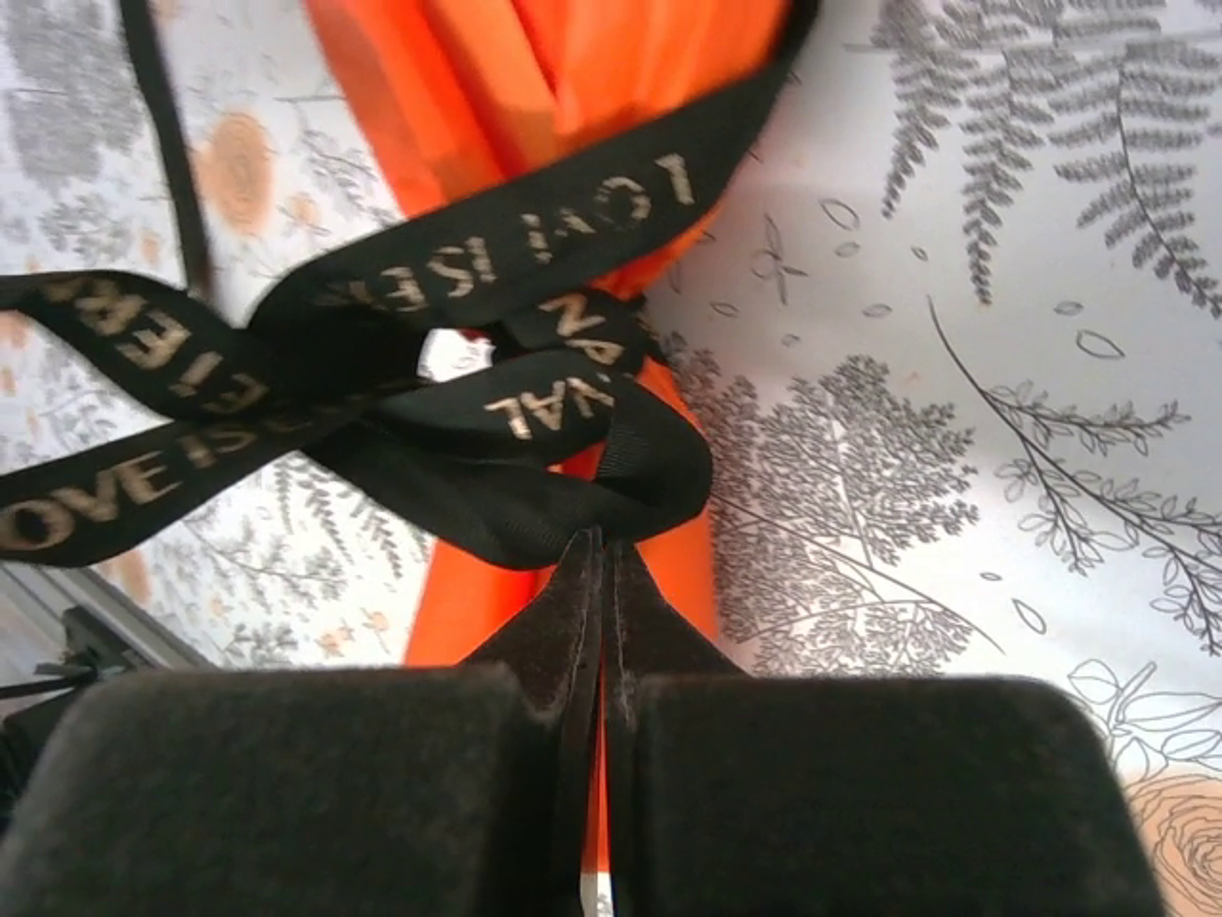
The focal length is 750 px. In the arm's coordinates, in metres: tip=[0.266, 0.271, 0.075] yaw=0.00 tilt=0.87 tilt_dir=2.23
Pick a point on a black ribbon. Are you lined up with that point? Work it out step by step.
Black ribbon: at (319, 381)
Going straight down, the gripper lands at: (745, 489)
Error right in the picture ≈ -0.057 m
Error up in the picture ≈ 0.032 m
Picture right, in the arm's axes = (cos(yaw), sin(yaw)) = (cos(0.00), sin(0.00)) = (1.000, 0.000)
Picture up, in the arm's axes = (-sin(yaw), cos(yaw)) = (0.000, 1.000)
Move = error right · picture right + error up · picture up = -0.057 · (1.000, 0.000) + 0.032 · (0.000, 1.000) = (-0.057, 0.032) m
Target = tip + move = (0.266, 0.271) + (-0.057, 0.032) = (0.209, 0.303) m
Distance to move = √((-0.057)² + 0.032²) = 0.065 m
Lined up (within 0.02 m)? 0.065 ≥ 0.02, so no
